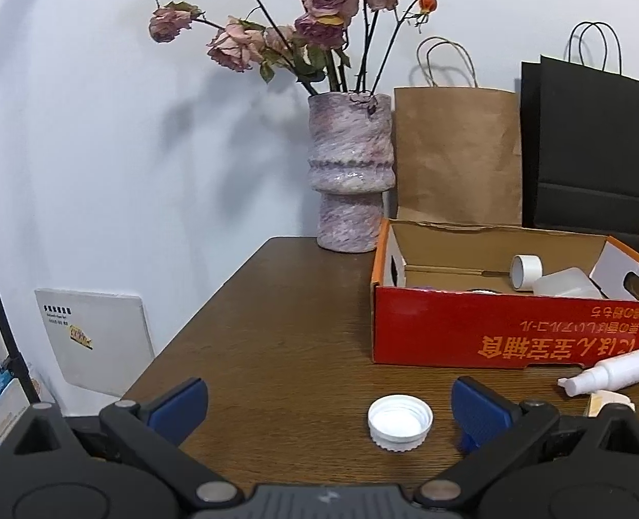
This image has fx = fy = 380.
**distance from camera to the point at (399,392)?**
10.7 in.

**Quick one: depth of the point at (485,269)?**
19.1 in.

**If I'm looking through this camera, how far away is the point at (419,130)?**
22.6 in.

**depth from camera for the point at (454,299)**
10.7 in.

